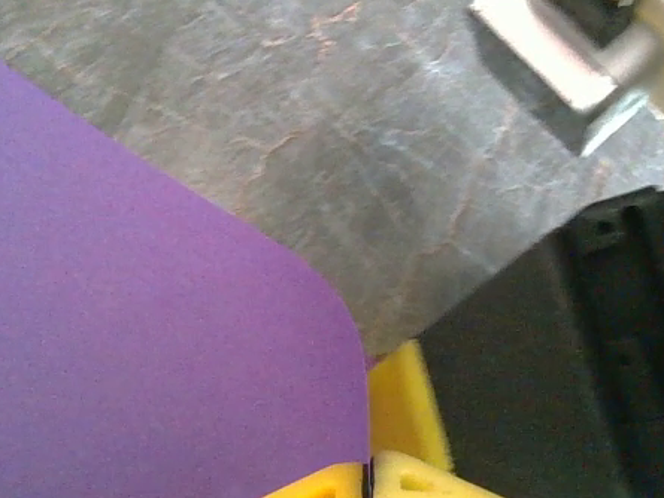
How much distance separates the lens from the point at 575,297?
4.22 inches

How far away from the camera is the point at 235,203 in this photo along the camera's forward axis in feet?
0.491

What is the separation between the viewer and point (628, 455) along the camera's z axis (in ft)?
0.340

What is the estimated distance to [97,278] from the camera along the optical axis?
0.128 m

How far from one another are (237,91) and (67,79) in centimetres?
4.1

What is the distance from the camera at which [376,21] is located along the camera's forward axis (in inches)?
7.38

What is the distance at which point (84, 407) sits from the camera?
0.120 m

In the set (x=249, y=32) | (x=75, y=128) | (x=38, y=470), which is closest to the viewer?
(x=38, y=470)

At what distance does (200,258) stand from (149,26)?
0.061 metres

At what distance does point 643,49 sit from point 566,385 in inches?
2.70

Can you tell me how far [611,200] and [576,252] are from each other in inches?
0.51

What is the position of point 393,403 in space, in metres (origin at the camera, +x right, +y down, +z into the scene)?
(0.013, 0.033, 0.123)

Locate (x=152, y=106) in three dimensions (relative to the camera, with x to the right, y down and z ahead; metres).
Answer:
(-0.043, -0.034, 0.146)

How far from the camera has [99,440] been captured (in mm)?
120

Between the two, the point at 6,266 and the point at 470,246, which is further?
the point at 470,246

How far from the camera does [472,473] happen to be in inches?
4.39

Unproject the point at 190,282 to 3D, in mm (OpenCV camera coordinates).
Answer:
(-32, 8, 137)

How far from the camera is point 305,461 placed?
0.139 m

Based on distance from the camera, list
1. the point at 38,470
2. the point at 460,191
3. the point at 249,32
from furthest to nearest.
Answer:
1. the point at 460,191
2. the point at 249,32
3. the point at 38,470

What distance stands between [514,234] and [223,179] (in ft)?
0.328

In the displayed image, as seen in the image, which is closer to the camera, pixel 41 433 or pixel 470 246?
pixel 41 433

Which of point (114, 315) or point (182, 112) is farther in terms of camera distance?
point (182, 112)

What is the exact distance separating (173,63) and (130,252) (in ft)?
0.168
